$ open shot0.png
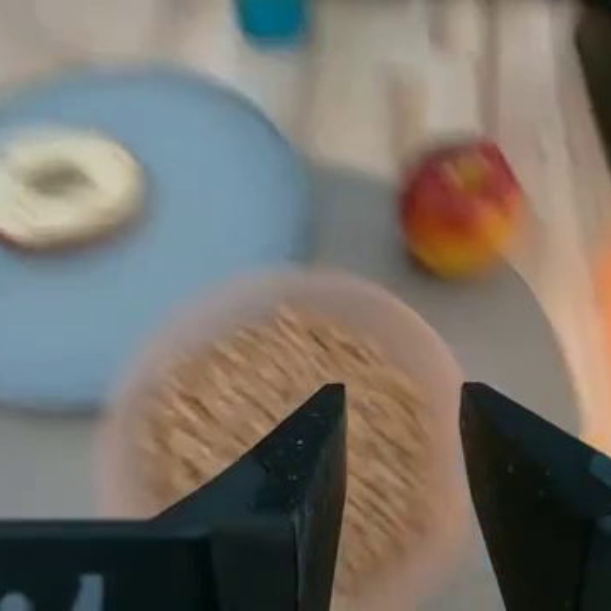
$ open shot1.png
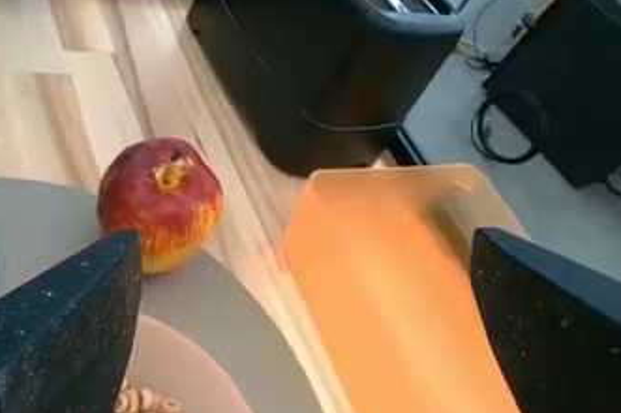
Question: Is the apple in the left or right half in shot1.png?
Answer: Left

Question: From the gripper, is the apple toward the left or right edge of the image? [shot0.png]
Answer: Right

